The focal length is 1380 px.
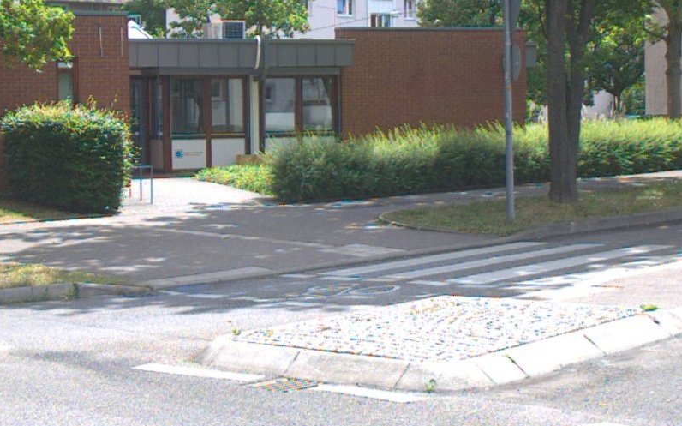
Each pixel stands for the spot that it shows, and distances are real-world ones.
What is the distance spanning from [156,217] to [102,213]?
1.31 m

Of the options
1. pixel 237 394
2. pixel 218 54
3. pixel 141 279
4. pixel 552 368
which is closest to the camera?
pixel 237 394

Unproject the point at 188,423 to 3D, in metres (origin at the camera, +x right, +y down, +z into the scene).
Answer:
(-0.88, 1.15, 7.96)

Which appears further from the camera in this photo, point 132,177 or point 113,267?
point 132,177

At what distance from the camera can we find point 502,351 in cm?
984

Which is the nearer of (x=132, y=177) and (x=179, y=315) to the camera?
(x=179, y=315)

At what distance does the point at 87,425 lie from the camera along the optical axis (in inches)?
319

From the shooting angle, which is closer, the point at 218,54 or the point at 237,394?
the point at 237,394

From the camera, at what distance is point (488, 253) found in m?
18.7

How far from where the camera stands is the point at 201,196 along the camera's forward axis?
28.2 metres

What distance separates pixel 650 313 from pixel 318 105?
92.6 feet

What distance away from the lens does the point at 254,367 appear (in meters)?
10.2

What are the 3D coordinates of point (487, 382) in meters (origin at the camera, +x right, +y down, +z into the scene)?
(0.95, 1.06, 9.24)

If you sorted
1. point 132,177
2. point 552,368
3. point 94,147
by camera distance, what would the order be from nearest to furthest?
point 552,368, point 94,147, point 132,177

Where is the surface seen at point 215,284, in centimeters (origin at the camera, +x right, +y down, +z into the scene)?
(-151, 81, 1662)

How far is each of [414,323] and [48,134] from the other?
15.7 meters

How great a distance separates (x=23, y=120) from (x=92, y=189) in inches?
135

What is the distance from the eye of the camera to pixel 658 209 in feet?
76.1

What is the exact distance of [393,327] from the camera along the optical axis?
10741 mm

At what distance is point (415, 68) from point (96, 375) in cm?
2776

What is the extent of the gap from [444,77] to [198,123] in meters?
6.87

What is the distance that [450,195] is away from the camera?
28179mm

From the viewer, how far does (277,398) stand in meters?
8.86
